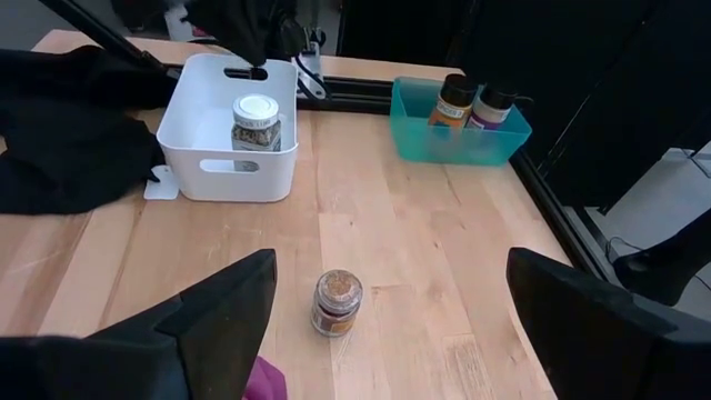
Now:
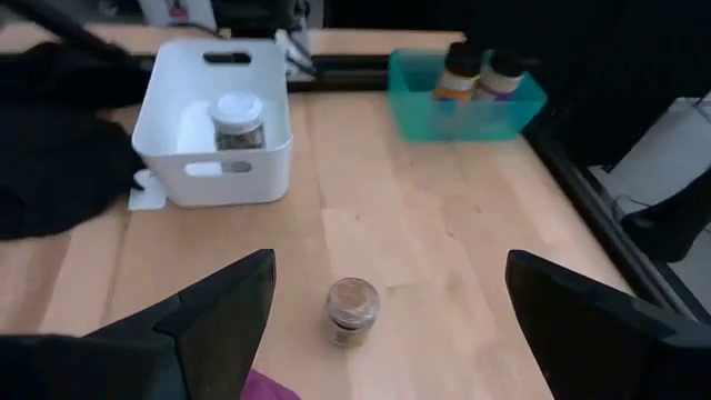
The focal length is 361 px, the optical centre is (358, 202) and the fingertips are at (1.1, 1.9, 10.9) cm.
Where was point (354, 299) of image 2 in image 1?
[340, 287]
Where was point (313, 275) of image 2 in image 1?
[307, 270]
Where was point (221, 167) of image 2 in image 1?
[233, 165]
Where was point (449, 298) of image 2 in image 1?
[429, 301]
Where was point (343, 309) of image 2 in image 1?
[330, 295]
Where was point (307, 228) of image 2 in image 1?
[304, 228]
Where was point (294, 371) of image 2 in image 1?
[281, 351]
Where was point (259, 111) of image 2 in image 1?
[276, 111]
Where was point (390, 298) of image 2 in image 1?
[375, 296]
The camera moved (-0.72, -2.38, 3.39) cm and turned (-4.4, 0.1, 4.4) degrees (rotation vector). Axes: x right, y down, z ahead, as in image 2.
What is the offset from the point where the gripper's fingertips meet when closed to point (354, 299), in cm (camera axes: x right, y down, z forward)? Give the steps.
Match in image 1: (340, 287)
Lens distortion: small
Without the rotation = (340, 287) rotated by (4.4, -0.1, -4.4) degrees = (345, 259)
Shift in y = 259 - 299 = -40 px
Pixels from centre = 259 - 202 = 57 px
Depth = (focal length * move down - pixels from centre * move ahead) / shift = (361 * (-2.38) - 57 * 3.39) / (-40) = (-859.18 - 193.23) / (-40) = -1052.41 / (-40) = 26.3 cm
Right of the camera = (x - centre x) * depth / focal length = (354 - 358) * 26.3 / 361 = -0.3 cm
Down from the camera = (y - centre y) * depth / focal length = (299 - 202) * 26.3 / 361 = 7.1 cm
Offset = (right, down, depth) - fingertips = (-0.3, 7.1, 26.3) - (1.1, 1.9, 10.9) = (-1.4, 5.2, 15.4) cm
Is that point where the fingertips would close? no
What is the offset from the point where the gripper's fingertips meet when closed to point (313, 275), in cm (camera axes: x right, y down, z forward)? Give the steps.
Match in image 1: (307, 270)
Lens distortion: small
Without the rotation = (307, 270) rotated by (4.4, -0.1, -4.4) degrees = (311, 245)
Shift in y = 245 - 275 = -30 px
Pixels from centre = 245 - 202 = 43 px
Depth = (focal length * move down - pixels from centre * move ahead) / shift = (361 * (-2.38) - 43 * 3.39) / (-30) = (-859.18 - 145.77) / (-30) = -1004.95 / (-30) = 33.5 cm
Right of the camera = (x - centre x) * depth / focal length = (313 - 358) * 33.5 / 361 = -4.2 cm
Down from the camera = (y - centre y) * depth / focal length = (275 - 202) * 33.5 / 361 = 6.8 cm
Offset = (right, down, depth) - fingertips = (-4.2, 6.8, 33.5) - (1.1, 1.9, 10.9) = (-5.3, 4.9, 22.6) cm
Is that point where the fingertips would close? no
